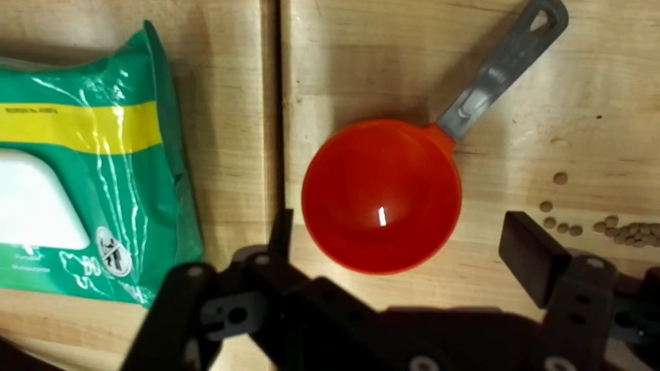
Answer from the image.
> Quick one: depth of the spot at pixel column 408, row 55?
approximately 0.186 meters
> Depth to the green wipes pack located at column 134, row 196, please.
approximately 0.194 meters
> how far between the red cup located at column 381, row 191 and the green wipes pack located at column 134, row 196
approximately 0.127 meters
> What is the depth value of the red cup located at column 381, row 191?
approximately 0.196 meters
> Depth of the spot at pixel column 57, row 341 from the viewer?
approximately 0.328 meters
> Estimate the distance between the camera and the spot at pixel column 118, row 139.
approximately 0.178 meters
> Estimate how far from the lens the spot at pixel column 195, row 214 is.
approximately 0.234 meters
